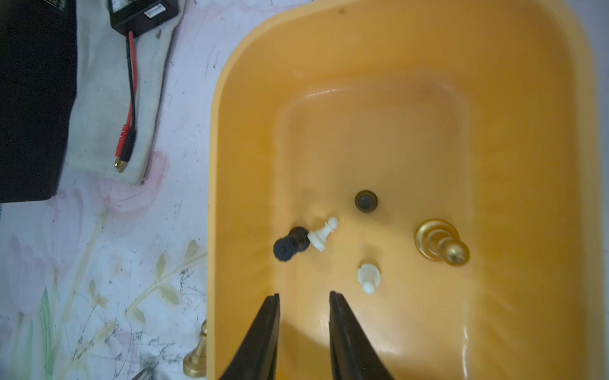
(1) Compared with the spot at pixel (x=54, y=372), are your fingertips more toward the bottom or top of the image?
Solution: top
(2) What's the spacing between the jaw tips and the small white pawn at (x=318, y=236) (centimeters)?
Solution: 6.3
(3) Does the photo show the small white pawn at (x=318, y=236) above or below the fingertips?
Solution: above
